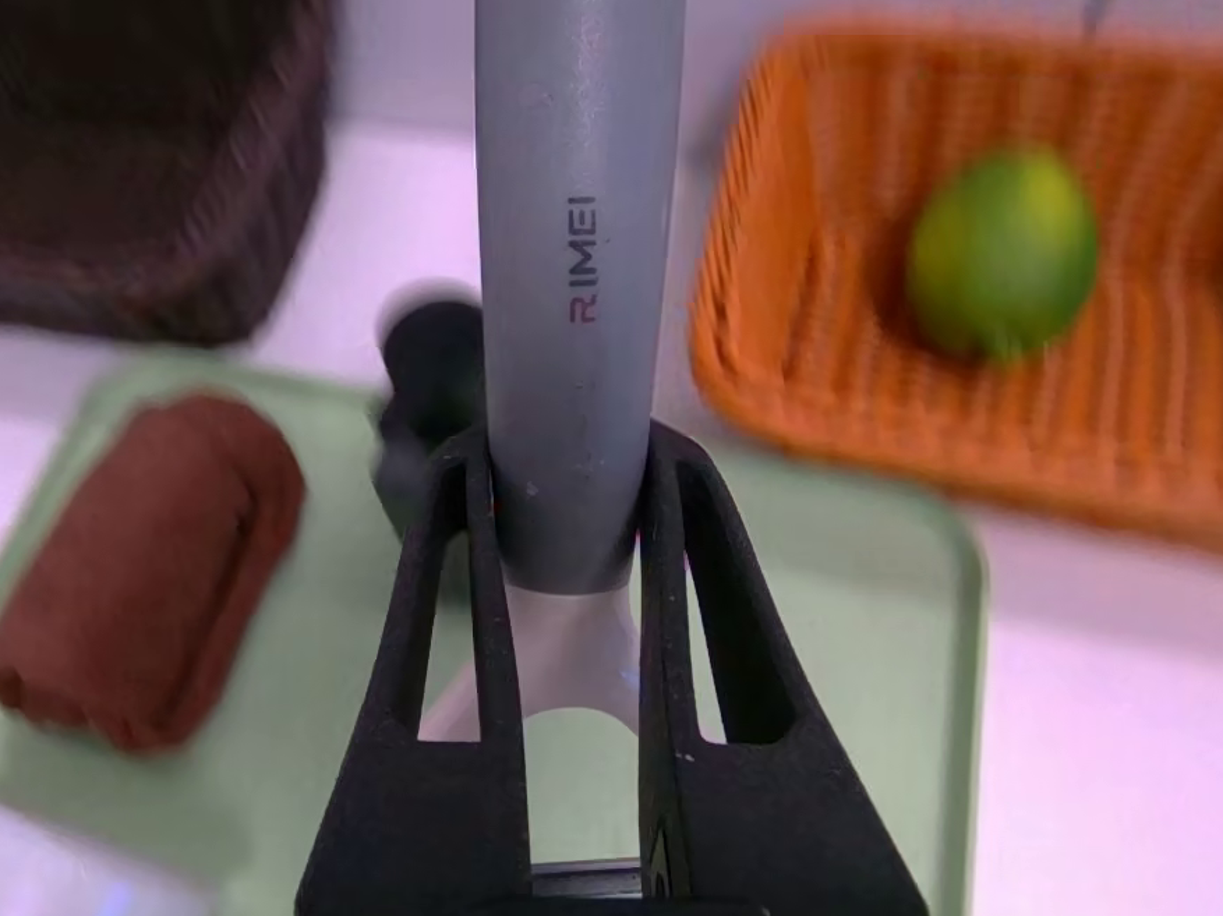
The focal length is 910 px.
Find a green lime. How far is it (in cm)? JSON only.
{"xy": [1000, 251], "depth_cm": 32.0}
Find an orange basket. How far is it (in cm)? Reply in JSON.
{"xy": [833, 410], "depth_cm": 28.1}
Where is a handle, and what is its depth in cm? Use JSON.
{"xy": [576, 243], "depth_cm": 11.2}
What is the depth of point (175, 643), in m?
0.328
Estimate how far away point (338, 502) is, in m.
0.388
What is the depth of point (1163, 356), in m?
0.360
